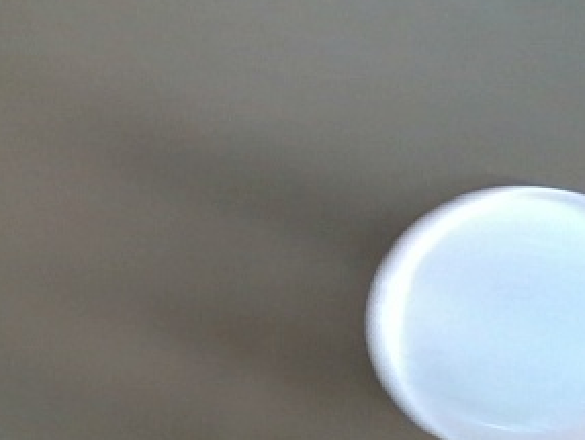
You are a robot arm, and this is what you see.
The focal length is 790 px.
### What distance is the pink plate at (528, 322) from the camera at (inches)?
21.6 in

### What distance is the spot at (309, 99) from the camera at (inches)?
21.0 in

### What distance is the spot at (39, 37) from the camera at (inches)?
21.2 in

### What distance is the spot at (573, 21) from the camera at (inches)?
20.1 in

### What distance is the spot at (52, 402) from the camera at (inches)?
23.4 in

### What distance is the spot at (176, 404) from the camera at (inches)?
23.1 in

